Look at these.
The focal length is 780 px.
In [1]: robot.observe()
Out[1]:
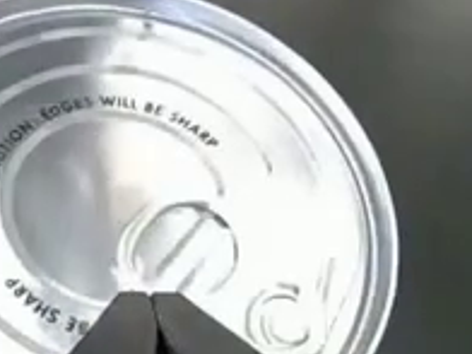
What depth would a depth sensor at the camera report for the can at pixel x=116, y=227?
~0.111 meters
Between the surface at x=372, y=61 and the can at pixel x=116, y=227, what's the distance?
~0.091 meters
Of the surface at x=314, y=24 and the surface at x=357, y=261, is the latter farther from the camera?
no
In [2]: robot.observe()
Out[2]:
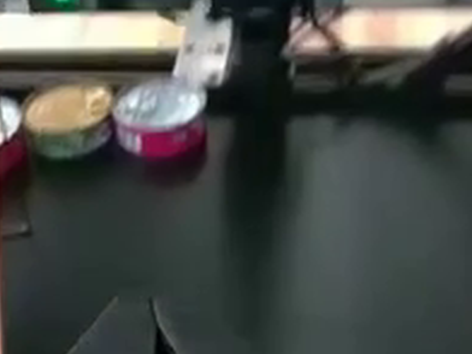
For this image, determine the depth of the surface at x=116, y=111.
~0.723 meters
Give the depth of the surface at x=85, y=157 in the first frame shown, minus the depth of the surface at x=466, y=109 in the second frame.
-0.642 meters
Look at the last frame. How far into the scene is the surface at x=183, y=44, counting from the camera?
~0.835 meters
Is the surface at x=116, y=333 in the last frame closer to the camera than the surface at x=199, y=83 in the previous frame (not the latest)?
yes
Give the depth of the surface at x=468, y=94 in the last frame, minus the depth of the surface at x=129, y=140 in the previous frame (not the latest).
0.643 meters
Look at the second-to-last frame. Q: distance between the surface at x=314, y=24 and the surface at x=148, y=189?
~0.083 meters
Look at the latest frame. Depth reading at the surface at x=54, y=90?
~0.754 meters
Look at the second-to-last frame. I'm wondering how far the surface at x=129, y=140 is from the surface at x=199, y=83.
~0.015 meters
